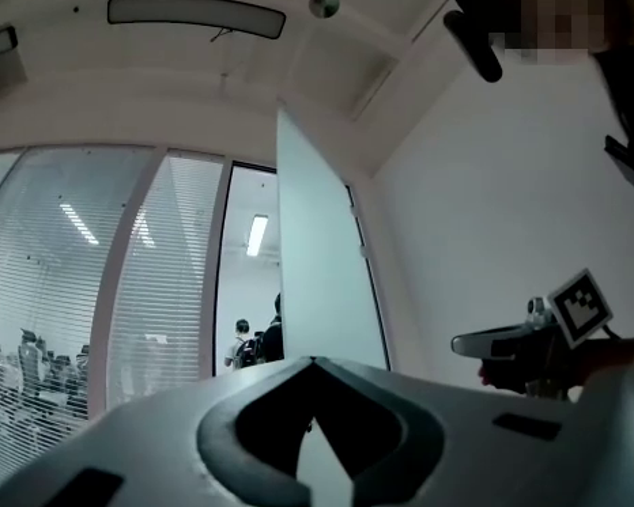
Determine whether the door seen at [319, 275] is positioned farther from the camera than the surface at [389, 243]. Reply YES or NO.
NO
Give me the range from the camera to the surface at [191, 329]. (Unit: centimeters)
~73.5 centimeters
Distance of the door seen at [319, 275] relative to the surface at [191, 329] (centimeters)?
~58.8 centimeters
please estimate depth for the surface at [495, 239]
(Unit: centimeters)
~79.1 centimeters
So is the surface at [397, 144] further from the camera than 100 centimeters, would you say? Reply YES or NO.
YES
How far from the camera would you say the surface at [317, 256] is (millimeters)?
~666 millimeters
